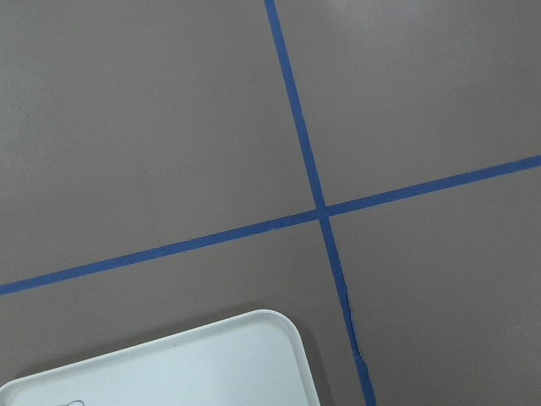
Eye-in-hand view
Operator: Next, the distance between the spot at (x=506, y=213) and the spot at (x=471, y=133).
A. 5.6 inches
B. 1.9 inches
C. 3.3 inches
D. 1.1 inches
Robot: C
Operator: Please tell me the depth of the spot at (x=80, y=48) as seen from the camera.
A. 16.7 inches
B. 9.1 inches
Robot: A
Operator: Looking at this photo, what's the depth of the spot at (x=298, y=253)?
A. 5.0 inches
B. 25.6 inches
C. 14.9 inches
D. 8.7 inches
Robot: C
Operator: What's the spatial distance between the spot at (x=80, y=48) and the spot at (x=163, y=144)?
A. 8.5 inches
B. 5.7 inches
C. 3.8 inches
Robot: B
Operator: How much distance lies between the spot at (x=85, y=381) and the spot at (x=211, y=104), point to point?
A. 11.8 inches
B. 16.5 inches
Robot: A
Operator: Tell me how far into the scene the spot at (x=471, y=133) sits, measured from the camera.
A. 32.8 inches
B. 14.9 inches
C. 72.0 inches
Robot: B
